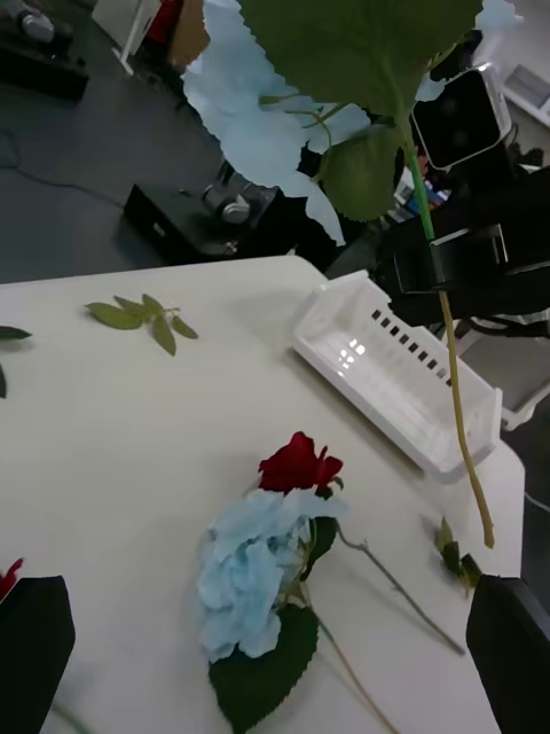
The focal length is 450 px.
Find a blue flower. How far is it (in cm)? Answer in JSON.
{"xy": [245, 564], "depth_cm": 35.6}
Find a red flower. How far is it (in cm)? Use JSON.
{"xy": [298, 462], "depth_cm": 47.3}
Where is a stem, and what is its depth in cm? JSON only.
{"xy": [366, 548], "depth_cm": 51.9}
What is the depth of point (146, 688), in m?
0.312
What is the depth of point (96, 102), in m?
3.427
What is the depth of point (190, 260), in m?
2.241
